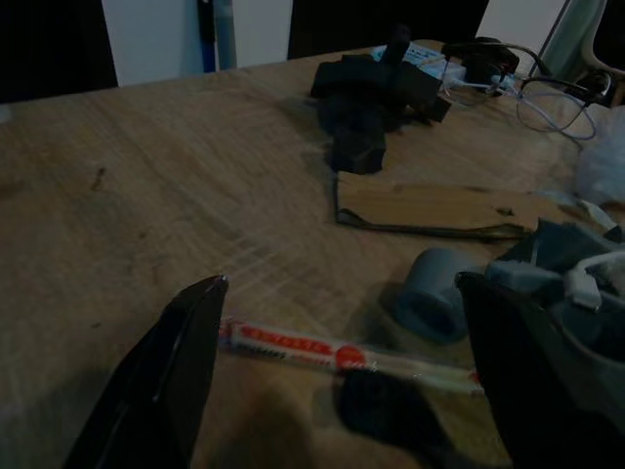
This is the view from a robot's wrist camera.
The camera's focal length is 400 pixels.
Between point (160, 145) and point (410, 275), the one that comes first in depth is point (410, 275).
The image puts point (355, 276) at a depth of 18 centimeters.
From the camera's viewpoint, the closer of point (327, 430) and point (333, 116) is point (327, 430).
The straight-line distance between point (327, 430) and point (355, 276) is 7 centimeters.
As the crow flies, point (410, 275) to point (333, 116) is 15 centimeters.
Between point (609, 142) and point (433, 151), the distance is 12 centimeters.
